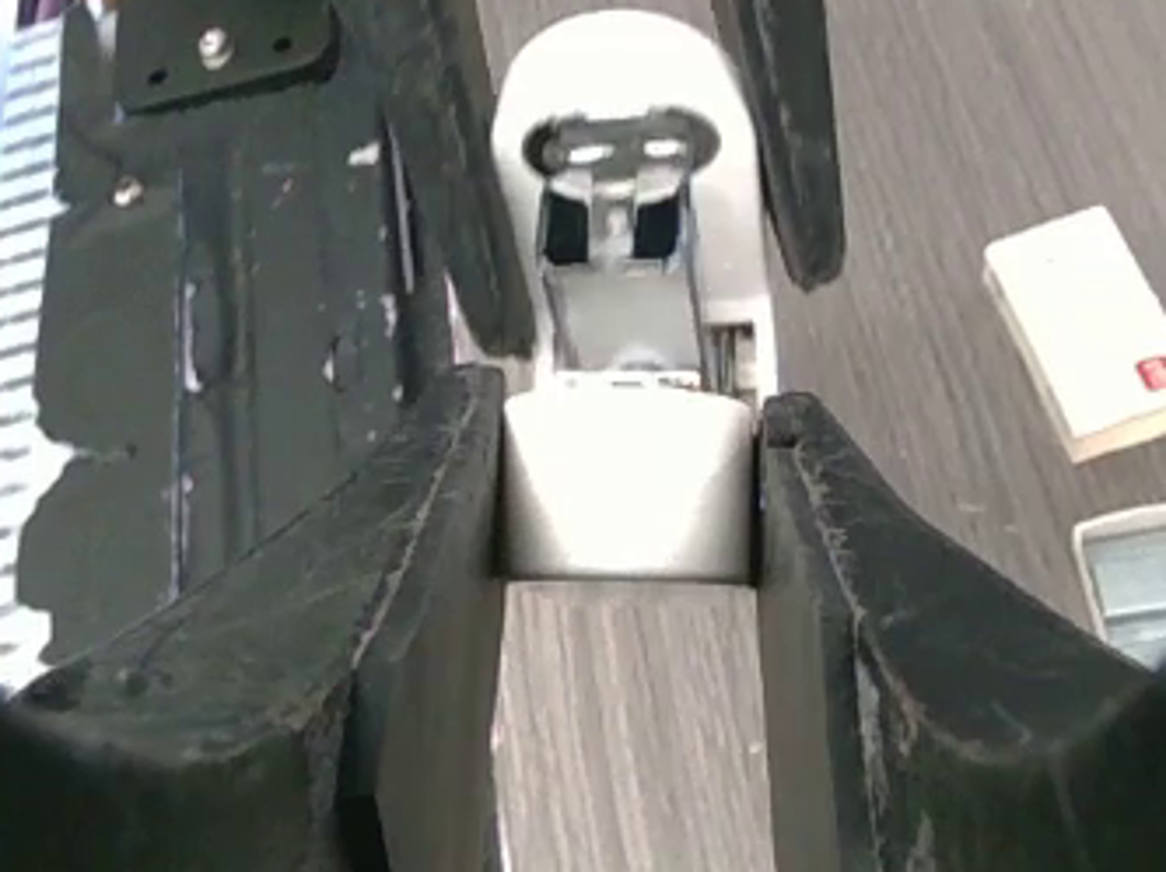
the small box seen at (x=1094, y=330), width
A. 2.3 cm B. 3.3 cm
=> B. 3.3 cm
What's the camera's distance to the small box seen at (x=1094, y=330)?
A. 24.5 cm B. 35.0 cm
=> B. 35.0 cm
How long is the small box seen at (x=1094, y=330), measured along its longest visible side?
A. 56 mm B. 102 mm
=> A. 56 mm
